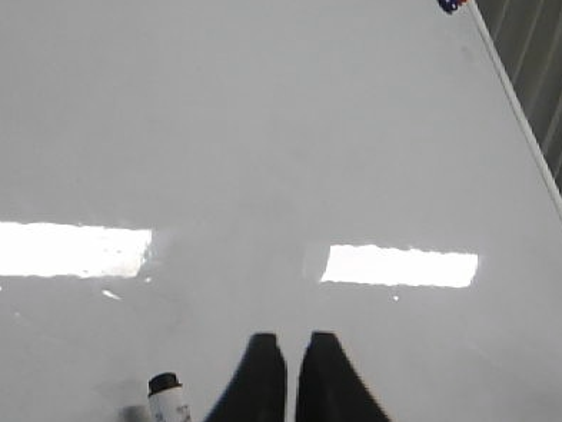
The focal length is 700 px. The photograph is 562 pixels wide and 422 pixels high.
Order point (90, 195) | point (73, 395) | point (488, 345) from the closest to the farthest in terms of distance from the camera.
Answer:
point (73, 395)
point (90, 195)
point (488, 345)

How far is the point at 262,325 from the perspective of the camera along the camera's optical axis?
408 millimetres

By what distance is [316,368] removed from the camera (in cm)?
9.9

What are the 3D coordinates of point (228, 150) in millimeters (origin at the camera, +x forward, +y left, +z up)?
(451, 34, 39)

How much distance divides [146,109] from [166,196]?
5.7 cm

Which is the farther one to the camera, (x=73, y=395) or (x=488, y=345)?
(x=488, y=345)

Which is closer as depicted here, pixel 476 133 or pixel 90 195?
pixel 90 195

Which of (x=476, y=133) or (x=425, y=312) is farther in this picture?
(x=476, y=133)

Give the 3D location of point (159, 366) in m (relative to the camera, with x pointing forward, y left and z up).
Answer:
(0.354, 0.060, -0.077)

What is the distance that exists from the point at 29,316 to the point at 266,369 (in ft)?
0.822

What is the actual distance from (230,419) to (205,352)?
0.969ft

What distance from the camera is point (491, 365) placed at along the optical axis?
54.1 cm

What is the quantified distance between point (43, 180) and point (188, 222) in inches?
3.32

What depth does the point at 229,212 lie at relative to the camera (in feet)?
1.408

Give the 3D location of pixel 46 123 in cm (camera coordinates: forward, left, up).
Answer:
(36.9, 12.2, 4.5)

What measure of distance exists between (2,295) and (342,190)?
0.858 feet

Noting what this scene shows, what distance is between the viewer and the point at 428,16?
0.737m

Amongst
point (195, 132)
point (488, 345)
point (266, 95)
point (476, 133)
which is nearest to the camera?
point (195, 132)

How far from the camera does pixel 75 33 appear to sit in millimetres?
408

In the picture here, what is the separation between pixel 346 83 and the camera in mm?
575

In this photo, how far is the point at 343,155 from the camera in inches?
20.92

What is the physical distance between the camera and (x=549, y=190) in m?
0.749

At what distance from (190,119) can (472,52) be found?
1.458ft
